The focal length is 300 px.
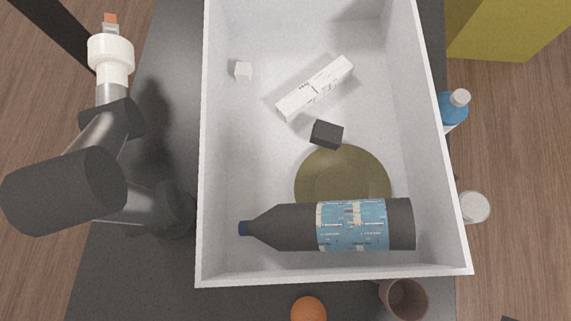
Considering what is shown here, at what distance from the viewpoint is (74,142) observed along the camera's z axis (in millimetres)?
400

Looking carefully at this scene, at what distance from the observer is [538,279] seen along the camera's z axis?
1.383 m

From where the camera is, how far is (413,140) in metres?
0.586

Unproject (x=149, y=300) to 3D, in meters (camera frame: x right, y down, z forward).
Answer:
(-0.268, 0.275, 0.590)

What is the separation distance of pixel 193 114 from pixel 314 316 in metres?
0.495

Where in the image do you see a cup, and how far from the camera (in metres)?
(404,298), 0.560 metres

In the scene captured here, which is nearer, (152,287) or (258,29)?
(152,287)

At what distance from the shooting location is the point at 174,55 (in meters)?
0.749

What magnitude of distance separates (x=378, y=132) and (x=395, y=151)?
0.055 m

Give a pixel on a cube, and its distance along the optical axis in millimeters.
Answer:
(243, 72), 687 millimeters

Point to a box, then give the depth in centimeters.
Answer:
(314,89), 66.2 centimeters

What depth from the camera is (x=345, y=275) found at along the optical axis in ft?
1.414

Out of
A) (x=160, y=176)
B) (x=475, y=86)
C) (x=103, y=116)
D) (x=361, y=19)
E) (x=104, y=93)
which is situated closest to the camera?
(x=103, y=116)

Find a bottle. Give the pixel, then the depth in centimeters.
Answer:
(336, 225), 49.6 centimeters

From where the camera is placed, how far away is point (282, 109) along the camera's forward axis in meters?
0.651

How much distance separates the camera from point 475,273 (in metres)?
1.399

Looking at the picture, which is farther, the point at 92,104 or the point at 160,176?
the point at 92,104

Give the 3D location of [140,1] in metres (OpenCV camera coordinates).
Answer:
(-0.934, -1.024, 1.931)

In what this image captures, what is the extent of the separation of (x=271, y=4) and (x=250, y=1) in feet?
0.165

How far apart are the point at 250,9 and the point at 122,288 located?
0.665m

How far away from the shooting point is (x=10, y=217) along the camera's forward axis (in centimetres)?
29.8
